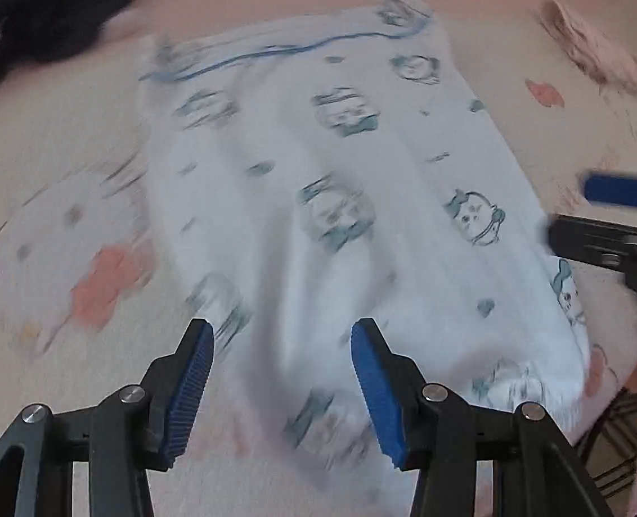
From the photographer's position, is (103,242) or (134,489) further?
(103,242)

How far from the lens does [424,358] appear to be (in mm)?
177

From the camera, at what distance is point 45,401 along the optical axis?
0.470ft

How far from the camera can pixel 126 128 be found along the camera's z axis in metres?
0.214

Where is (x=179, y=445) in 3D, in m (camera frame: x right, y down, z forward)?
(-0.033, 0.048, 0.073)

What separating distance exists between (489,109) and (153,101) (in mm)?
282

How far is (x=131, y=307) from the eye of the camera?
17.3 cm

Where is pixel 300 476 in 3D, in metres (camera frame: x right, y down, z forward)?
(-0.006, 0.112, 0.152)

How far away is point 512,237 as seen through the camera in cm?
21.1

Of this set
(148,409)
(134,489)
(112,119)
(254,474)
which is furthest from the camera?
(112,119)

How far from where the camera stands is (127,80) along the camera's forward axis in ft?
0.758

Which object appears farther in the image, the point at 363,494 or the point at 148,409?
the point at 363,494

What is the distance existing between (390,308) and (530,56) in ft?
1.254

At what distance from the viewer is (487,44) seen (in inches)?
12.13

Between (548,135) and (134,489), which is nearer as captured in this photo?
(134,489)

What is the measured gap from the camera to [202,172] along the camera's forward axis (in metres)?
0.206

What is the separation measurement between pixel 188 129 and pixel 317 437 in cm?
21.1

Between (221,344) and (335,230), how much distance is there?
9.0cm

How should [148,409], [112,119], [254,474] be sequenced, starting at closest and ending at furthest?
1. [148,409]
2. [254,474]
3. [112,119]

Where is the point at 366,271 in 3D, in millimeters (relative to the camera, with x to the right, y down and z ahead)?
(26, 7, 190)

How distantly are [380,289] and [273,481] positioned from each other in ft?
0.386

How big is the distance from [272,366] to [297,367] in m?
0.013

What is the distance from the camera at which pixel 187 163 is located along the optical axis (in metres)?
0.208
